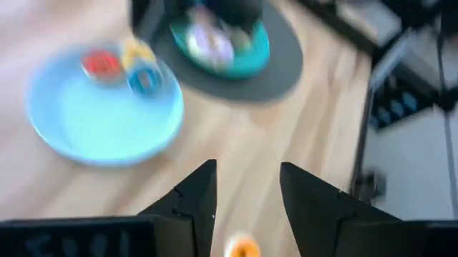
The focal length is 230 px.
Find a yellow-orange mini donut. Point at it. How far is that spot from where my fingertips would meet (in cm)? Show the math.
Where the fingertips would meet: at (252, 171), depth ≈ 11.0 cm
Yellow-orange mini donut: at (245, 245), depth ≈ 29.2 cm
Ahead = object depth - fingertip depth = 29.2 - 11.0 = 18.2 cm
Right of the fingertips ≈ 0.9 cm
Down from the fingertips ≈ 12.7 cm
Total distance = √(ahead² + right² + down²) = √(18.2² + 0.9² + 12.7²) = 22.2 cm
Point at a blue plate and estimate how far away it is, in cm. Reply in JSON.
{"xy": [109, 127], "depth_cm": 30.7}
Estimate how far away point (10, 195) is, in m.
0.244
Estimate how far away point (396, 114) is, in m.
0.715
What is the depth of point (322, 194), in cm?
7.3
